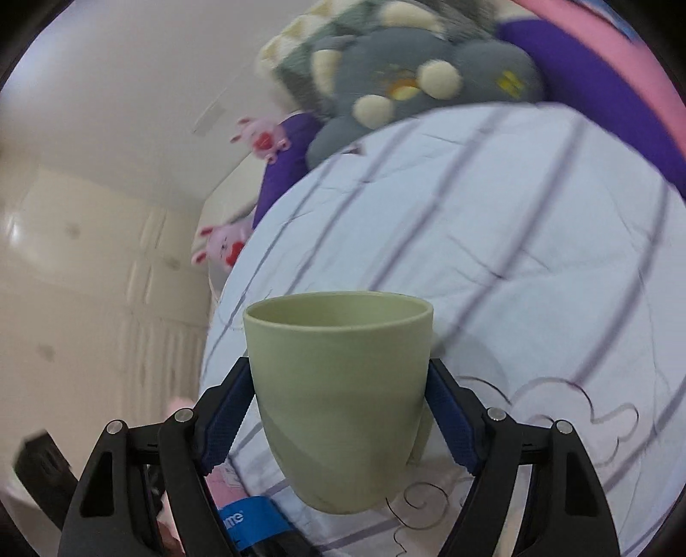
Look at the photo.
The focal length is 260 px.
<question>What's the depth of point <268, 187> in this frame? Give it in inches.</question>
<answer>Roughly 24.9 in</answer>
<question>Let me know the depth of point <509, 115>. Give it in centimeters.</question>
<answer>Roughly 12.1 cm</answer>
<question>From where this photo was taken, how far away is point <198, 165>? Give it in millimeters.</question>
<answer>Roughly 1202 mm</answer>
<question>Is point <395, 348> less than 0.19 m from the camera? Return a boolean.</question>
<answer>True</answer>
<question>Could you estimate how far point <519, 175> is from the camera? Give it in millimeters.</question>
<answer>Roughly 113 mm</answer>
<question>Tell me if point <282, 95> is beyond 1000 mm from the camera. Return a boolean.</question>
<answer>False</answer>
